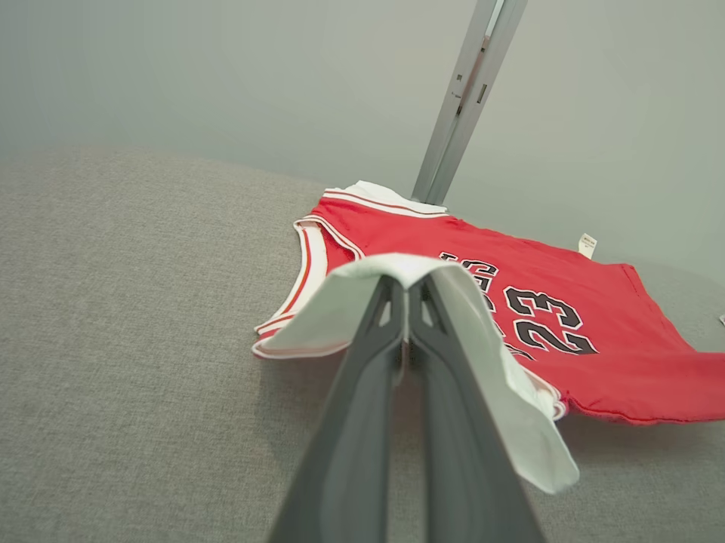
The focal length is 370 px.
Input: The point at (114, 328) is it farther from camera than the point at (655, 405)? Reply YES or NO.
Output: YES.
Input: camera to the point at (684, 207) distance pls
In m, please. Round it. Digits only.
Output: 0.80
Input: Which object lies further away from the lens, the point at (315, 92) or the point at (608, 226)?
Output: point at (608, 226)
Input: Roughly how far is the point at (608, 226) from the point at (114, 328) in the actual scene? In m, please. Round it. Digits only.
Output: 0.96
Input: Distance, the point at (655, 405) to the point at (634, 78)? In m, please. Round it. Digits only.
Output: 0.71
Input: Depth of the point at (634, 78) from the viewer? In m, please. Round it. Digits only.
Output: 0.63
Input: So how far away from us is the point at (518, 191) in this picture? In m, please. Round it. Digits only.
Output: 0.79
